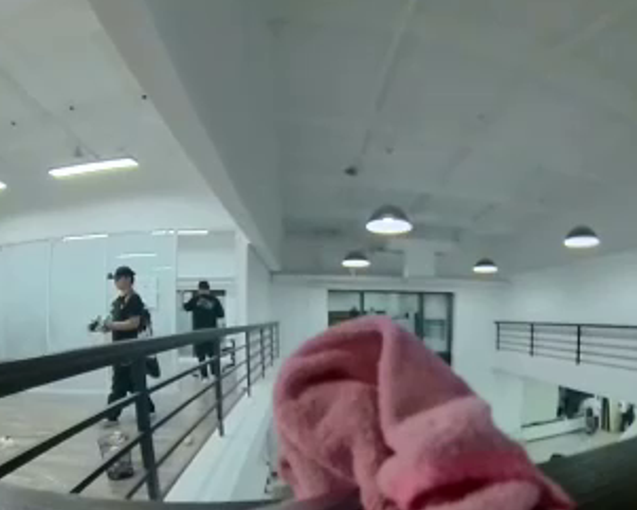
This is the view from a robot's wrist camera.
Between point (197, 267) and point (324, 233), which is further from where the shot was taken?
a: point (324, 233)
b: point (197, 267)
a

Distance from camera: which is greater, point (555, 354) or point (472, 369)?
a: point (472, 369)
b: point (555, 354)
a

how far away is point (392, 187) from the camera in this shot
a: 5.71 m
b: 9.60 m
a

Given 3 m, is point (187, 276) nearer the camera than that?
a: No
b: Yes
a

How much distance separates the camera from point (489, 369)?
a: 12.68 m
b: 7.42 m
b

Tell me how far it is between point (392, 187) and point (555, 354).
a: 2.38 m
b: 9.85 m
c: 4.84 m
c

